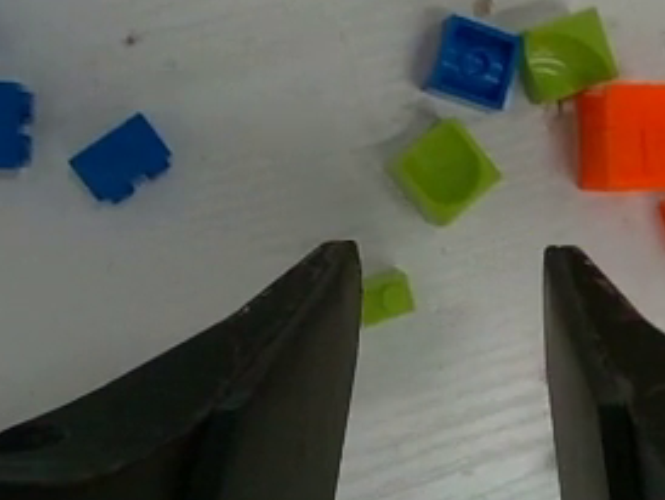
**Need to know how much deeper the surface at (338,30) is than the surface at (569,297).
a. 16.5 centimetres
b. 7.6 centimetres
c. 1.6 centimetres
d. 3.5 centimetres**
b.

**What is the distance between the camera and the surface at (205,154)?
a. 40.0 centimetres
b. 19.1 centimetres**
b.

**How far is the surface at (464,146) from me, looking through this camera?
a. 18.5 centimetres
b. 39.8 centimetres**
a.

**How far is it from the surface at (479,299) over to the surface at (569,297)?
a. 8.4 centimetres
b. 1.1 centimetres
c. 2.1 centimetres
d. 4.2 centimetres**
a.

